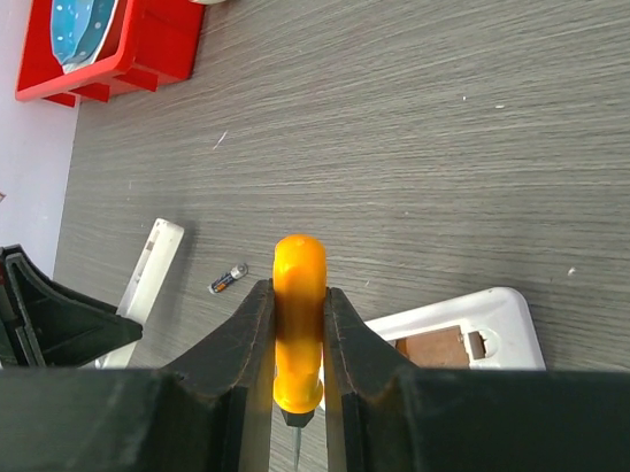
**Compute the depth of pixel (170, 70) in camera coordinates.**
The camera is 44.3 cm from pixel (170, 70).

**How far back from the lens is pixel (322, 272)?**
Maybe 12.8 cm.

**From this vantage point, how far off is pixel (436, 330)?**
Depth: 22.0 cm.

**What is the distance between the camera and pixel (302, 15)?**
The depth is 35.2 cm.

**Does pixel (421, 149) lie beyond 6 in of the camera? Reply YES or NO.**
YES

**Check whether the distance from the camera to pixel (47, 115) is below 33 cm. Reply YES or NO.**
NO

